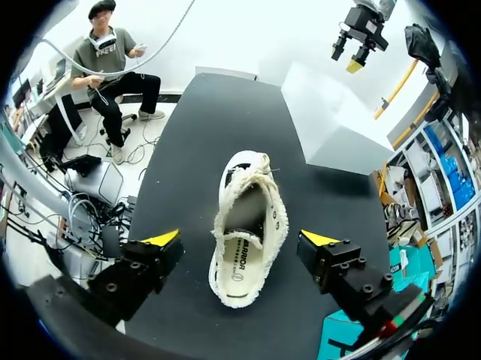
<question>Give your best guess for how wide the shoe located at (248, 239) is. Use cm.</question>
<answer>8.4 cm</answer>
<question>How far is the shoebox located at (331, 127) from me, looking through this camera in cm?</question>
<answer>27.9 cm</answer>
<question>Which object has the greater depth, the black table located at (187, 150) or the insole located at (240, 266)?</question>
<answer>the black table</answer>
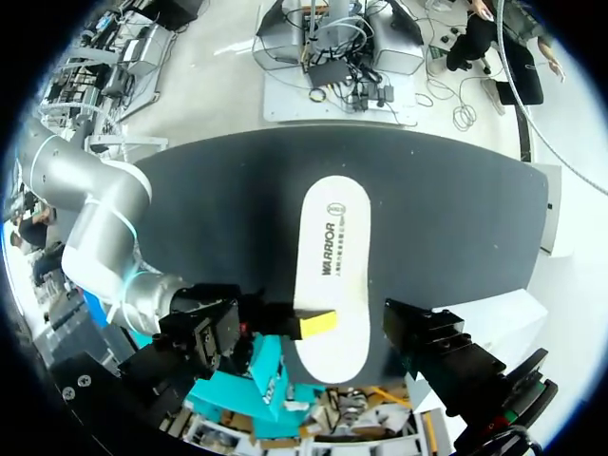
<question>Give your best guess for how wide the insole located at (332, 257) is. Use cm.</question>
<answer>7.0 cm</answer>
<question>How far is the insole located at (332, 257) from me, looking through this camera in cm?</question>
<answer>18.9 cm</answer>
